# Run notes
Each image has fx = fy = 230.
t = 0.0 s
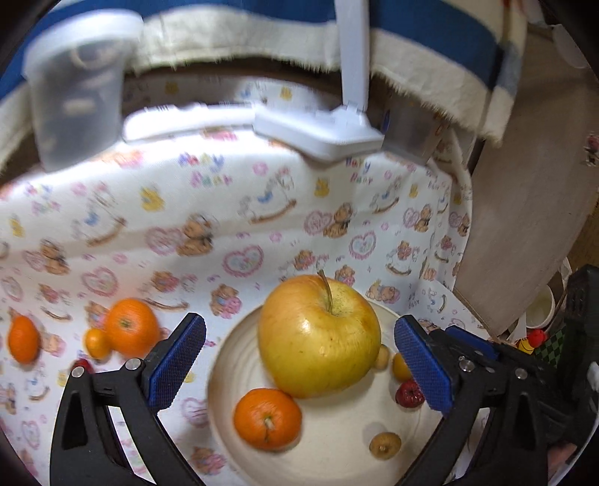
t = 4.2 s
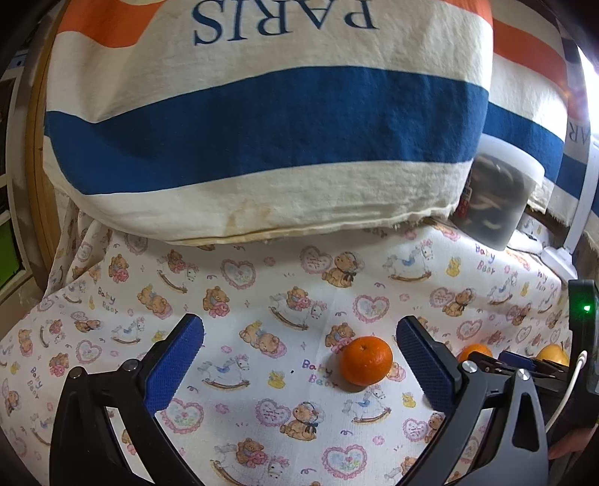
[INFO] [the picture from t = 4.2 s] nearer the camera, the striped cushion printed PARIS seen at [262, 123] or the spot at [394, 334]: striped cushion printed PARIS seen at [262, 123]
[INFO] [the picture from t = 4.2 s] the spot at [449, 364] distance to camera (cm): 6
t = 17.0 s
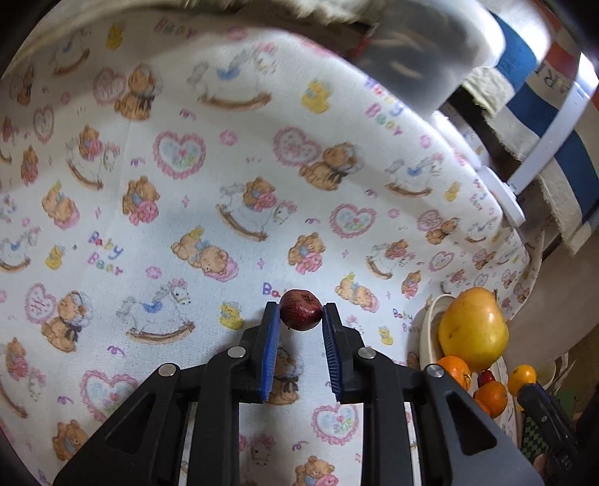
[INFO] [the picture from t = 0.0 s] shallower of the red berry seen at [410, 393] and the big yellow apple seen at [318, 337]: big yellow apple
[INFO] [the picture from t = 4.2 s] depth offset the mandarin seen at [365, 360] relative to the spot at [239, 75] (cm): 7
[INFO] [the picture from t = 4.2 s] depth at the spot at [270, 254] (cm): 20
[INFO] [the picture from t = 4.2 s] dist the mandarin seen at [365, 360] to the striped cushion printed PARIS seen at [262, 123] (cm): 20
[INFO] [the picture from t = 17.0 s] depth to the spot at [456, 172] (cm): 14
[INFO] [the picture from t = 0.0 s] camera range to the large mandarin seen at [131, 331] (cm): 13
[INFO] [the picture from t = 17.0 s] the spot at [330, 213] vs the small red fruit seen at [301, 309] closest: small red fruit seen at [301, 309]
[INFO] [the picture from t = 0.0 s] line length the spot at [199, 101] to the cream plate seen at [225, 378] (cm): 26
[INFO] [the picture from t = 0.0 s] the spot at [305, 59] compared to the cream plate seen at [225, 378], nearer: cream plate seen at [225, 378]
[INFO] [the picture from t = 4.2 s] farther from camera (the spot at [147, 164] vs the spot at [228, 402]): spot at [228, 402]
